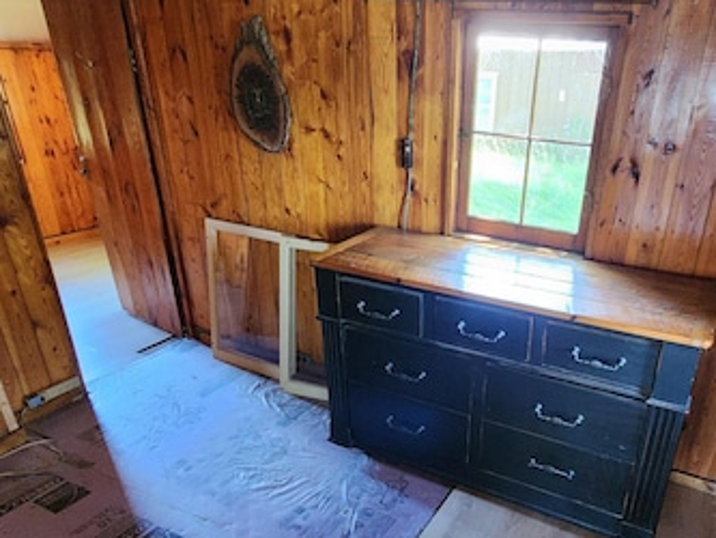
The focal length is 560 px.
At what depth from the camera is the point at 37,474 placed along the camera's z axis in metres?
2.58

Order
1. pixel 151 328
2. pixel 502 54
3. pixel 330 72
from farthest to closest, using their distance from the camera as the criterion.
pixel 151 328 > pixel 330 72 > pixel 502 54

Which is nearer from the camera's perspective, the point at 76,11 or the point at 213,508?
the point at 213,508

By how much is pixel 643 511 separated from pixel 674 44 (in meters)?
1.61

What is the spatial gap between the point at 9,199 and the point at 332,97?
148 centimetres

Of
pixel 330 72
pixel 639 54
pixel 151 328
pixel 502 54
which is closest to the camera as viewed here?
pixel 639 54

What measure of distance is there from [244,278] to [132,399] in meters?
0.86

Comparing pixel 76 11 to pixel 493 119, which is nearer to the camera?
pixel 493 119

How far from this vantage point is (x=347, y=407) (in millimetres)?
2504

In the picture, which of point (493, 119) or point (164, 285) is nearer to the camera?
point (493, 119)

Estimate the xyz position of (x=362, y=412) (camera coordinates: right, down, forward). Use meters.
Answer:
(0.03, 0.64, 2.45)

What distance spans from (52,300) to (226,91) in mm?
1319

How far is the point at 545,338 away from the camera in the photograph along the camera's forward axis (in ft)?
6.00

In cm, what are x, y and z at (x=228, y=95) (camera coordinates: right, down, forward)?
(-58, -80, 308)

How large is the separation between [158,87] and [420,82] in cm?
156

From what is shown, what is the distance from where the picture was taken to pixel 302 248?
304 centimetres

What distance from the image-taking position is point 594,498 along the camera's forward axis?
188 cm

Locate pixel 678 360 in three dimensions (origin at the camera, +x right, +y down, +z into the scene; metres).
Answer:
(1.00, 0.28, 1.59)

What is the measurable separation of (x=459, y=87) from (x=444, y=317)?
37.5 inches

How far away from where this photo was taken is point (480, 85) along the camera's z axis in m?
2.36

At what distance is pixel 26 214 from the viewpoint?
9.56 feet

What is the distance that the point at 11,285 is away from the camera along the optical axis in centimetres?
289

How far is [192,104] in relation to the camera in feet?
10.7
